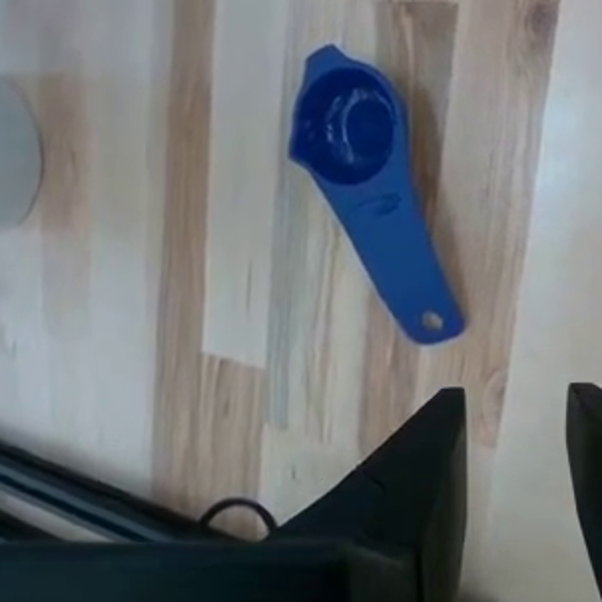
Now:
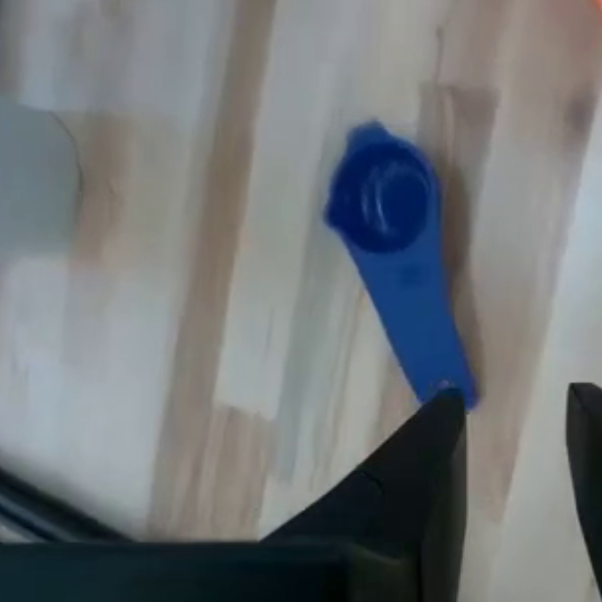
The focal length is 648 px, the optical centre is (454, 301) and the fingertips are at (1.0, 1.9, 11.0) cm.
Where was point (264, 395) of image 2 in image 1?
[251, 343]
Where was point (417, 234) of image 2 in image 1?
[385, 161]
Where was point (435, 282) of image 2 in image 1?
[409, 209]
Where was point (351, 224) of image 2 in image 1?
[318, 157]
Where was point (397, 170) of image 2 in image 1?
[360, 96]
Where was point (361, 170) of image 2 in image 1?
[323, 99]
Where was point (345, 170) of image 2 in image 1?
[306, 100]
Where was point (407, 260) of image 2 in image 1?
[378, 189]
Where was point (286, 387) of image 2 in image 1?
[271, 332]
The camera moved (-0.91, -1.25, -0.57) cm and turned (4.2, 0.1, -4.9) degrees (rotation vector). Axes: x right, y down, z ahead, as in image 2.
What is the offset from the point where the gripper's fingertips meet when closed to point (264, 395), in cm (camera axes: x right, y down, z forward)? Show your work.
Same point in image 1: (251, 343)
Lens distortion: small
Corrected for the turn = (251, 343) rotated by (-4.2, -0.1, 4.9) degrees = (244, 373)
Parallax in y = 373 - 395 = -22 px
Pixels from centre = 373 - 301 = 72 px
Depth = (focal length · move down - pixels from centre · move ahead) / parallax = (648 · (-1.25) - 72 · (-0.57)) / (-22) = (-810 - (-41.04)) / (-22) = -768.96 / (-22) = 35.0 cm
Right of the camera = (x - centre x) · depth / focal length = (264 - 454) · 35.0 / 648 = -10.3 cm
Down from the camera = (y - centre y) · depth / focal length = (395 - 301) · 35.0 / 648 = 5.1 cm
From the fingertips = (right, down, depth) - fingertips = (-10.3, 5.1, 35.0) - (1.0, 1.9, 11.0) = (-11.3, 3.2, 24.0) cm
Between the fingers? no
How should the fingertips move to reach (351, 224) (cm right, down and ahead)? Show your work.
Same point in image 1: (318, 157)
Lens distortion: small
Corrected for the turn = (318, 157) rotated by (-4.2, -0.1, 4.9) degrees = (329, 195)
Parallax in y = 195 - 224 = -29 px
Pixels from centre = 195 - 301 = -106 px
Depth = (focal length · move down - pixels from centre · move ahead) / parallax = (648 · (-1.25) - (-106) · (-0.57)) / (-29) = (-810 - 60.42) / (-29) = -870.42 / (-29) = 30.0 cm
Right of the camera = (x - centre x) · depth / focal length = (351 - 454) · 30.0 / 648 = -4.8 cm
Down from the camera = (y - centre y) · depth / focal length = (224 - 301) · 30.0 / 648 = -3.6 cm
From the fingertips = (right, down, depth) - fingertips = (-4.8, -3.6, 30.0) - (1.0, 1.9, 11.0) = (-5.8, -5.5, 19.0) cm
Between the fingers? no
